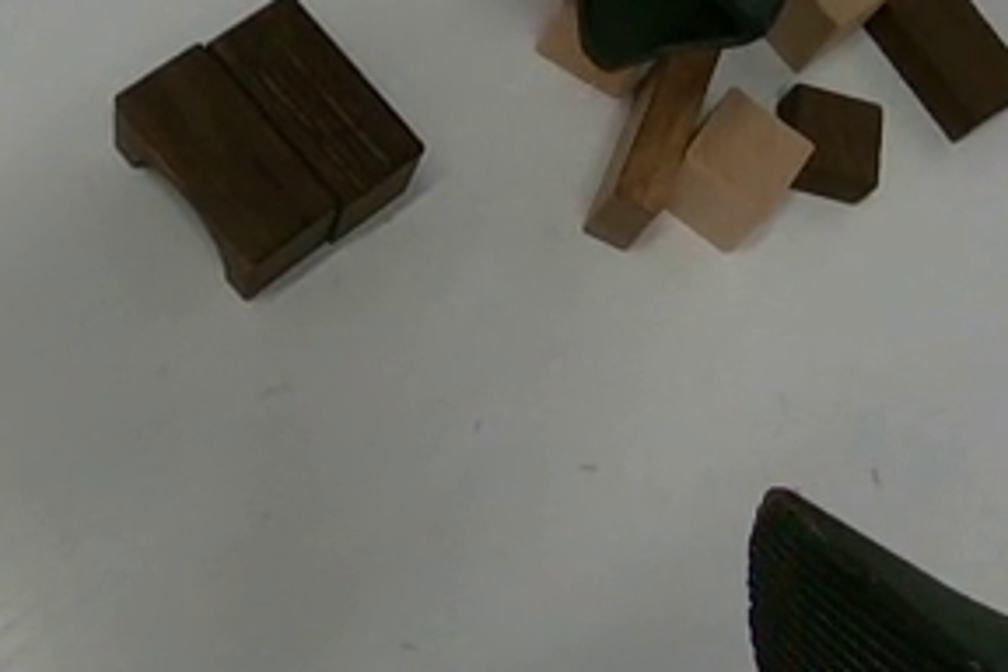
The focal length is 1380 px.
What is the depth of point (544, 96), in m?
0.420
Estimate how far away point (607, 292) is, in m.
0.404
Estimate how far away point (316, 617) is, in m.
0.360
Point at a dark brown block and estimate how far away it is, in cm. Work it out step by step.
Location: (964, 75)
Opposite edges: (900, 74), (981, 14)
Apparent size = √((981 - 900)² + (74 - 14)²) = 101 px
True size ≈ 3.3 cm
Distance from the camera = focal length × true size / apparent size = 1380 × 3.3 / 101 = 45.1 cm
